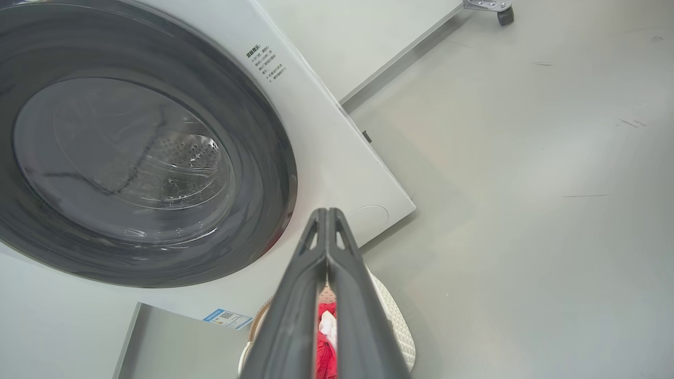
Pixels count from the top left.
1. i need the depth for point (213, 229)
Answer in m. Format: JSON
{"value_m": 0.491}
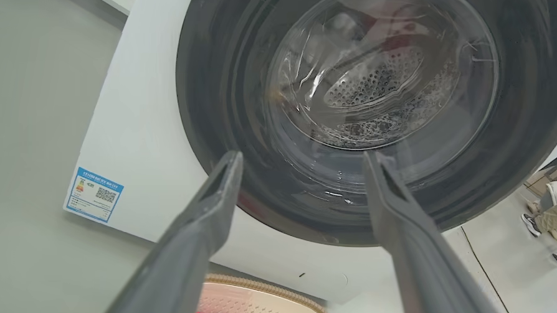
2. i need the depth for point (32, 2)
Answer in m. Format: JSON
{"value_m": 0.813}
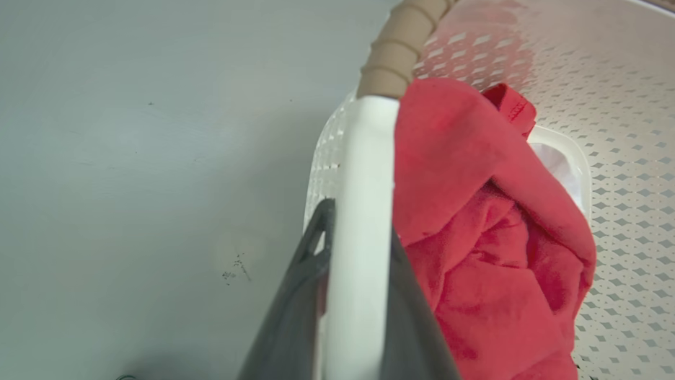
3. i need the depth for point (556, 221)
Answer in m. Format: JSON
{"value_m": 0.154}
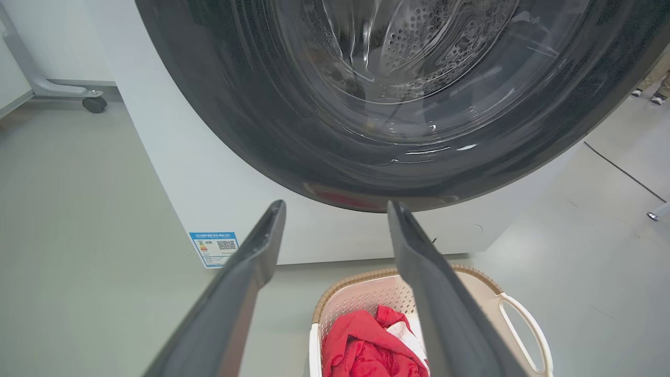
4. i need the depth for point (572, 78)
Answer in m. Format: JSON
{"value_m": 0.264}
